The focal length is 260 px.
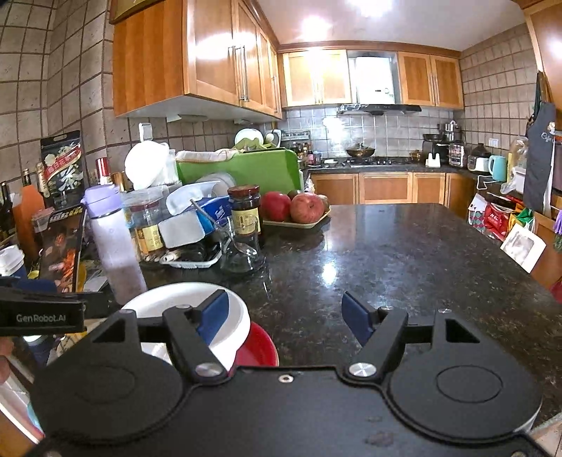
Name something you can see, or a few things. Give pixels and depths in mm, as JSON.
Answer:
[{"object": "white bowl", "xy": [167, 297], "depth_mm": 236}, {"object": "dark stone tabletop", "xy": [404, 253], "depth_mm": 439}, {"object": "red bowl", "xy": [258, 346], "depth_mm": 246}]

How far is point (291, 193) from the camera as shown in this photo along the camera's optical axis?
703mm

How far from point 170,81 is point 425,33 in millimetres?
2402

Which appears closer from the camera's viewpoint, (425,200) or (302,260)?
(302,260)

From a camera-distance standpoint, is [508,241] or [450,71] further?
[450,71]

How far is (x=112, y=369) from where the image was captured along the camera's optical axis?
47 mm

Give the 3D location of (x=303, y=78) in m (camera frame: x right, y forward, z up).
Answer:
(0.154, 2.406, 1.596)

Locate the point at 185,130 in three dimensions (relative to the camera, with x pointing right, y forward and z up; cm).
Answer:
(-56.2, 128.3, 55.0)

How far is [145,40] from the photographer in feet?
2.068

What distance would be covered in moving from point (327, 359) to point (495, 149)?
2617 millimetres

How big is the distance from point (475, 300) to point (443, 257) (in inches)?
5.27

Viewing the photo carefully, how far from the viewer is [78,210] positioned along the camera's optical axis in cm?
28.0

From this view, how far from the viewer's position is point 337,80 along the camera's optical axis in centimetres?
237.5

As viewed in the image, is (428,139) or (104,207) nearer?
(104,207)

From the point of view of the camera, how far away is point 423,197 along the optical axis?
7.997 ft

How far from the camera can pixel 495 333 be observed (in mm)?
221

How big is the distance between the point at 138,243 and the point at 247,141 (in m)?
1.557

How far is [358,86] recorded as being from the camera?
7.830ft
